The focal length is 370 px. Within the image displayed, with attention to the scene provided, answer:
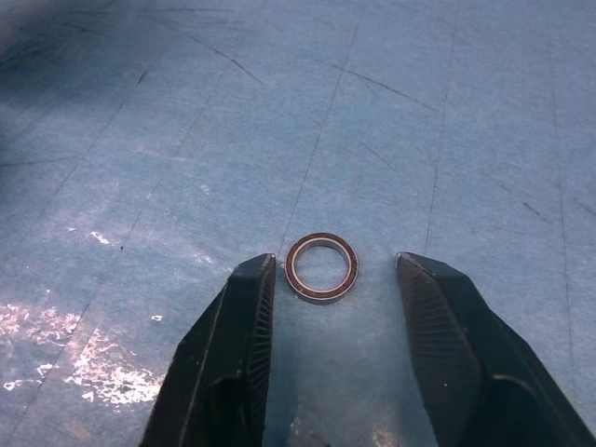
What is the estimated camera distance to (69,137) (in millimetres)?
137

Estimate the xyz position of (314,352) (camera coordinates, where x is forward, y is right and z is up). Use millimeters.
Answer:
(96, 6, -33)

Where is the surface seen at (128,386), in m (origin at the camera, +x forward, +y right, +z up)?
(0.093, -0.041, -0.041)

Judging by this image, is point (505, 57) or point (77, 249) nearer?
point (77, 249)

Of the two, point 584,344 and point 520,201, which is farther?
point 520,201

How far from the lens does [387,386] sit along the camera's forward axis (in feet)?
0.299

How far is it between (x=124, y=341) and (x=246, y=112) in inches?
3.54

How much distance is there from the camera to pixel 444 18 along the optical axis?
166 mm

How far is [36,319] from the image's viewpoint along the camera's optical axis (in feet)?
0.336

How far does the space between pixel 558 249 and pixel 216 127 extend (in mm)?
120

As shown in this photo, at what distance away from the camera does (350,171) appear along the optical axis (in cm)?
12.5

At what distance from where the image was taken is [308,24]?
0.548ft

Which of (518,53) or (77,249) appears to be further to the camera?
(518,53)

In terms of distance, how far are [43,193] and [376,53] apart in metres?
0.139

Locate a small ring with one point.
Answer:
(321, 266)

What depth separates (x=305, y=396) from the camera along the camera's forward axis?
0.299 ft

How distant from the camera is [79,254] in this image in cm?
11.2

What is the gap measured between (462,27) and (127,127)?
0.149m
